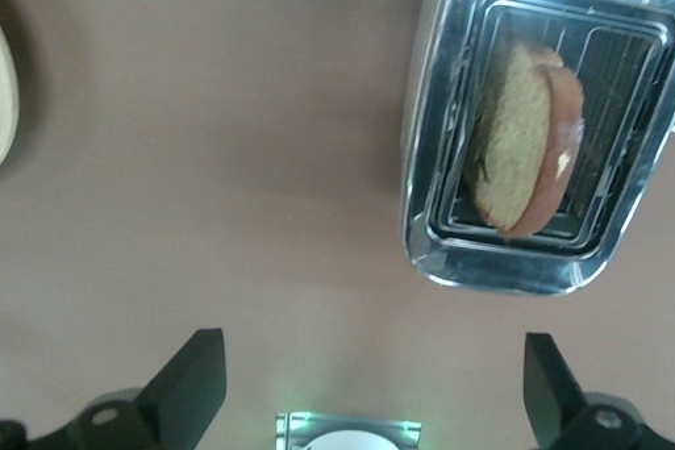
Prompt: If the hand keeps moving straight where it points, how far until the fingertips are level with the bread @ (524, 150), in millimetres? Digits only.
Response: 115

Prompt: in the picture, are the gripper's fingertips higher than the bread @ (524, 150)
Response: no

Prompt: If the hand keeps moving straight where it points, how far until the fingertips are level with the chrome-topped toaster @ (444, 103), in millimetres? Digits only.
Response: 150

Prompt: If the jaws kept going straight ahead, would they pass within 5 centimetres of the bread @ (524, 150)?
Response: no

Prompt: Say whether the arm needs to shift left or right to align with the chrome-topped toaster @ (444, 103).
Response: right

